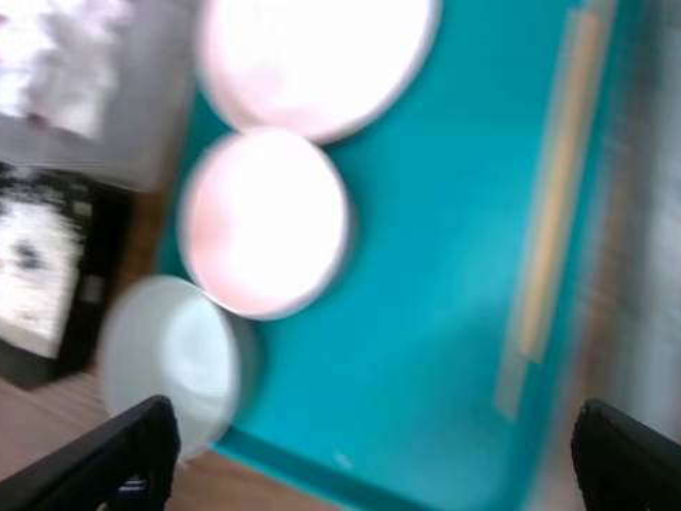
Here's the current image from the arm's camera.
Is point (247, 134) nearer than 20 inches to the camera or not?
Yes.
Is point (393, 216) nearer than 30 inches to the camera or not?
Yes.
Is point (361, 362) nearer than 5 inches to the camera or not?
No.
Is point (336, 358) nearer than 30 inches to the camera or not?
Yes.
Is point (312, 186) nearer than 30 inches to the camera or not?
Yes.
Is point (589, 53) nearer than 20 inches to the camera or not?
Yes.
